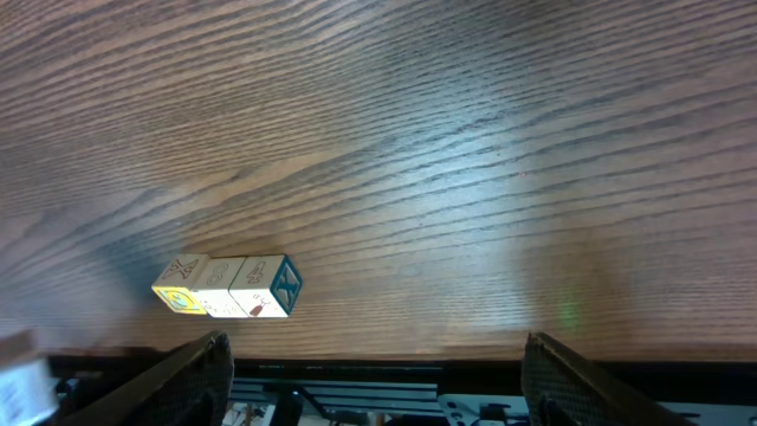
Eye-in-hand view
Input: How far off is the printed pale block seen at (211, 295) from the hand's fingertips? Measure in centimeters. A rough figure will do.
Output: Something like 19 centimeters.
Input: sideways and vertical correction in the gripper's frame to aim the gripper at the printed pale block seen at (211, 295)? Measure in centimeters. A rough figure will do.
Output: Move the gripper 11 centimeters left and 8 centimeters down.
